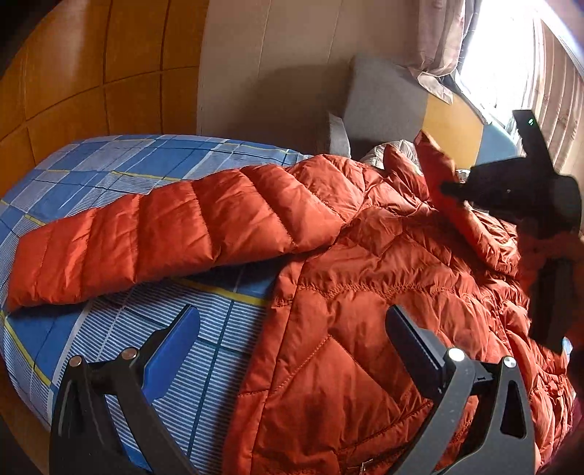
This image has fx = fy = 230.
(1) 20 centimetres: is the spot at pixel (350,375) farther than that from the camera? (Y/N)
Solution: N.
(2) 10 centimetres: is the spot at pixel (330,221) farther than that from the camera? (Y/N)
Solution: Y.
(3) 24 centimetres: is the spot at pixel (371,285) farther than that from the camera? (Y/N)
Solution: N.
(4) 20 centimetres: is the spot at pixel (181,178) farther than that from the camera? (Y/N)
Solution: Y.
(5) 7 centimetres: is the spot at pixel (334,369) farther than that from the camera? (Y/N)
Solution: Y.
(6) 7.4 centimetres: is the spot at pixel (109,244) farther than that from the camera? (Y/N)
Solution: Y.
